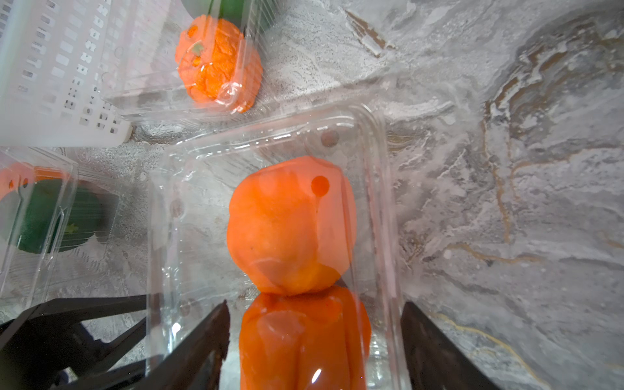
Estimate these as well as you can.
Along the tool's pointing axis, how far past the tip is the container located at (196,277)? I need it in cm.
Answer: Roughly 8.6 cm ahead of the tips.
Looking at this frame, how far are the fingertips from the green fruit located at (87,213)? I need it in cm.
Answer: Roughly 27.0 cm.
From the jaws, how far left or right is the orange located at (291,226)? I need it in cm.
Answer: Close to 1.1 cm left.
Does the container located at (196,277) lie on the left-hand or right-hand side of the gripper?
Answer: From what I can see, left.
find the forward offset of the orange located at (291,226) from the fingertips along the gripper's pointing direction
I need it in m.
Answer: Roughly 0.030 m.
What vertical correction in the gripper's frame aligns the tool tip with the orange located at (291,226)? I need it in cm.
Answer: The up/down offset of the orange located at (291,226) from the tool axis, in the gripper's frame, is 2.3 cm up.
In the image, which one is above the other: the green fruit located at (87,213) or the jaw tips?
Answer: The green fruit located at (87,213) appears above the jaw tips in the image.
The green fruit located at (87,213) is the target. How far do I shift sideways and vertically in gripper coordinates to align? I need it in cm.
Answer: Move the gripper 23.5 cm left and 3.3 cm down.
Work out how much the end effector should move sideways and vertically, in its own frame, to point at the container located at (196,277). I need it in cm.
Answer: In gripper coordinates, pointing the fingers straight at the container located at (196,277) calls for a shift of 10.9 cm left and 7.0 cm down.
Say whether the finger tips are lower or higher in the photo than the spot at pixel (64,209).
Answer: The finger tips are lower in the photo.
